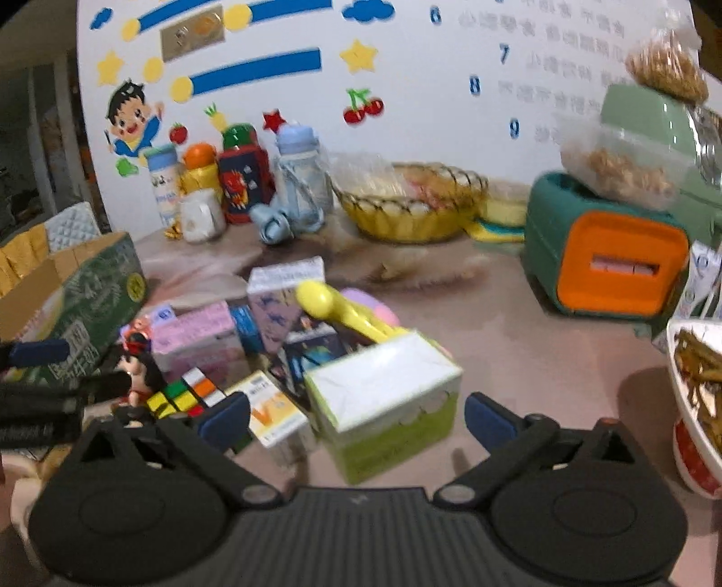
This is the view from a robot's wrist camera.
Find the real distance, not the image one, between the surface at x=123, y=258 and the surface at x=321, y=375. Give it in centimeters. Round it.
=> 35 cm
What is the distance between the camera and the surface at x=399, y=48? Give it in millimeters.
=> 472 mm
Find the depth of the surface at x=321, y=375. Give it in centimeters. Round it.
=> 20 cm
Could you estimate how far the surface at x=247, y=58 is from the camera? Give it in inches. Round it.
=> 20 in
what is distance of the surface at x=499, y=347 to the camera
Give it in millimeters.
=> 305 mm
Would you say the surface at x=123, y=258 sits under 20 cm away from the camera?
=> No
